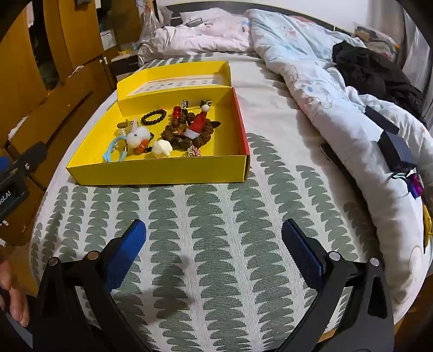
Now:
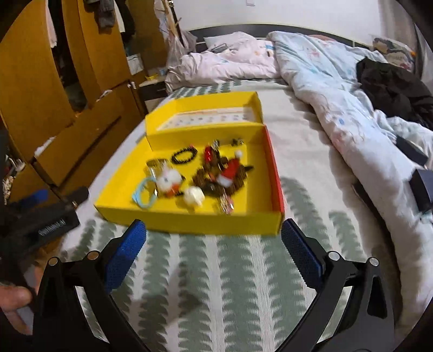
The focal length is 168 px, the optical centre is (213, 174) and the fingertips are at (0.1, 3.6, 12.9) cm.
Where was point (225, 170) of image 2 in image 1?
[192, 124]
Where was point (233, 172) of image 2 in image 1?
[200, 126]
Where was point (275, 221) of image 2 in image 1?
[241, 164]
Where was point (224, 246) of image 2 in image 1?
[192, 194]
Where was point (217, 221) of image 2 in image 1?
[184, 166]
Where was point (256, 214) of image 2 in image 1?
[221, 156]
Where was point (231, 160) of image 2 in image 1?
[198, 115]
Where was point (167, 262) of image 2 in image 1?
[137, 215]
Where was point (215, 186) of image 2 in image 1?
[183, 139]
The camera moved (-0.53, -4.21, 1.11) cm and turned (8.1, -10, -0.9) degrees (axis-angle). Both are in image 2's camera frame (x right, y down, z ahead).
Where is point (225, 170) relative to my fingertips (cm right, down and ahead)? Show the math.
Same point in image 1: (192, 124)
Lens distortion: too large to triangulate
Depth ≈ 29.5 cm
Right of the camera = (x − centre x) × depth / focal length = (225 − 213) × 29.5 / 168 = 2.1 cm
Down from the camera = (y − centre y) × depth / focal length = (170 − 174) × 29.5 / 168 = -0.7 cm
Offset = (right, down, depth) − fingertips = (2.1, -0.7, 29.5) − (0.1, 3.6, 12.9) = (2.0, -4.3, 16.6) cm
Is that point where the fingertips would close? no
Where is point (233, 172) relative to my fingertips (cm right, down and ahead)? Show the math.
Same point in image 1: (200, 126)
Lens distortion: too large to triangulate
Depth ≈ 29.1 cm
Right of the camera ≈ 3.4 cm
Down from the camera ≈ -0.2 cm
Offset = (right, down, depth) − fingertips = (3.4, -0.2, 29.1) − (0.1, 3.6, 12.9) = (3.3, -3.8, 16.2) cm
Is that point where the fingertips would close? no
